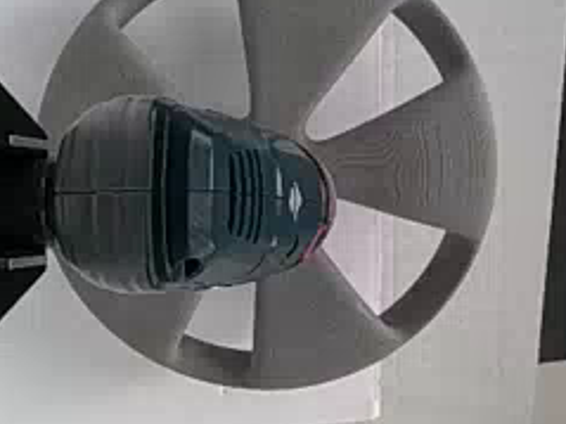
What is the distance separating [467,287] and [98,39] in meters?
1.015

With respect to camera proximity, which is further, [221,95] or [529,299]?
[529,299]

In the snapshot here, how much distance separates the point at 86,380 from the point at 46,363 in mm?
36

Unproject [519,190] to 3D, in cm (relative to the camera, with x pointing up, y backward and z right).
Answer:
(4.5, -110.3, 49.5)

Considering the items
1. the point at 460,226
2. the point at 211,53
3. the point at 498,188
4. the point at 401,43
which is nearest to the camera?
the point at 460,226

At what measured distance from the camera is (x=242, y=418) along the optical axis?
456 millimetres

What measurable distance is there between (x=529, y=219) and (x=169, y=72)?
973mm

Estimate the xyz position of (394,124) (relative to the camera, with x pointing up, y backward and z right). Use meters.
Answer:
(0.053, -0.311, 0.066)

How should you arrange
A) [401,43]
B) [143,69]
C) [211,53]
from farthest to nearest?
[401,43]
[211,53]
[143,69]

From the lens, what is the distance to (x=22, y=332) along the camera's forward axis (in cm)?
40.0

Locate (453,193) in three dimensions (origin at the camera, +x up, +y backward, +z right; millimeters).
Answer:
(12, -317, 103)

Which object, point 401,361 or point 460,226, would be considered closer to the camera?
point 460,226

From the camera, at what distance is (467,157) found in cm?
31.2

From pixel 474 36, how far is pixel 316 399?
81.5 centimetres

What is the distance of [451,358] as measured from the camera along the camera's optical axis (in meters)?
1.167

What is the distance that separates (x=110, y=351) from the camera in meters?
0.418

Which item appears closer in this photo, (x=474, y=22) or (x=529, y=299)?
(x=474, y=22)

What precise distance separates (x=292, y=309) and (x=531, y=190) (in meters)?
0.934

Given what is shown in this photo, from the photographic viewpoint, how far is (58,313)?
40.2 cm

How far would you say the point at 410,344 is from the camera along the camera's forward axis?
1139mm

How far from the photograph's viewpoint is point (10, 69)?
1.168 feet

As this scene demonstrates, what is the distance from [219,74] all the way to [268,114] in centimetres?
9.3

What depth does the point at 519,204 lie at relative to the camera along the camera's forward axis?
3.646 ft
